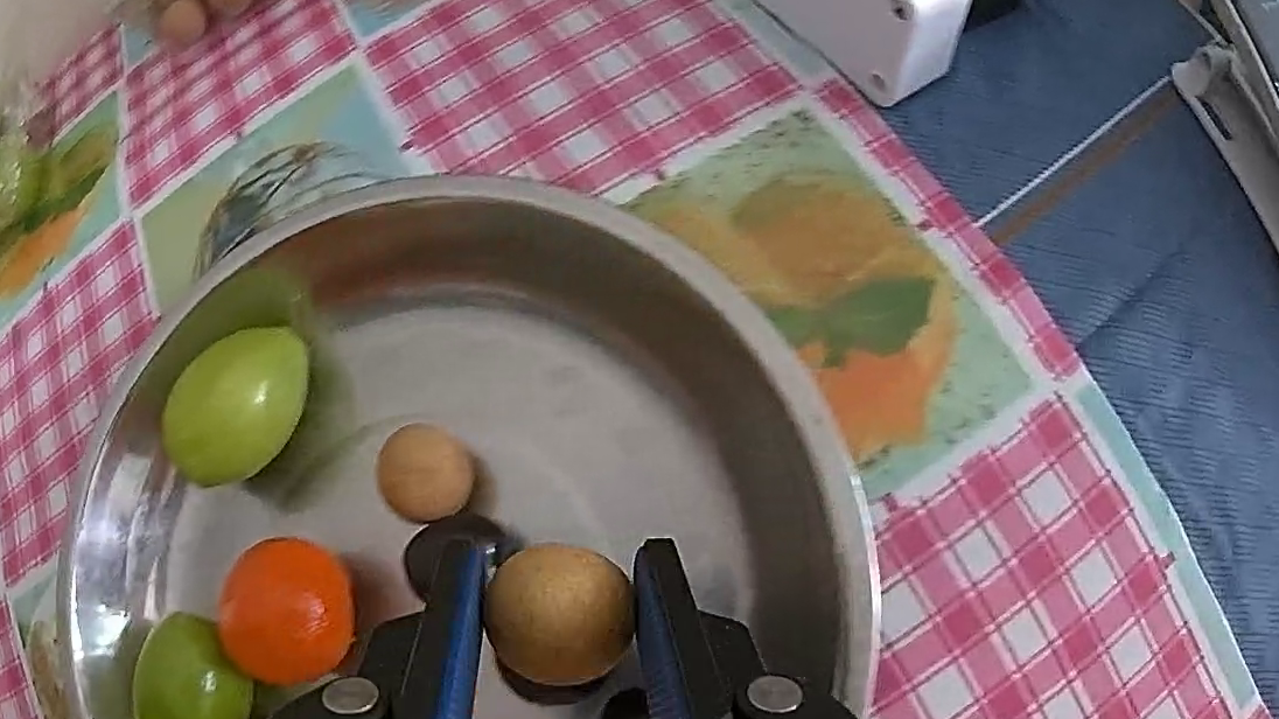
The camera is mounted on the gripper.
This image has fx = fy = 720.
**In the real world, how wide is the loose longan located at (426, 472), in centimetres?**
Close to 2.7 centimetres.

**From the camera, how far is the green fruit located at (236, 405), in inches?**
Roughly 7.6 inches.

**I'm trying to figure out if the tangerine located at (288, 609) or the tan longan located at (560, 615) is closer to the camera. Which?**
Going with the tan longan.

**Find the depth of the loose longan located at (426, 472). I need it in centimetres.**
18.2 centimetres or so.

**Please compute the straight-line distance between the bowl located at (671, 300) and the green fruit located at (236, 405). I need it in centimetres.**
12.5 centimetres or so.

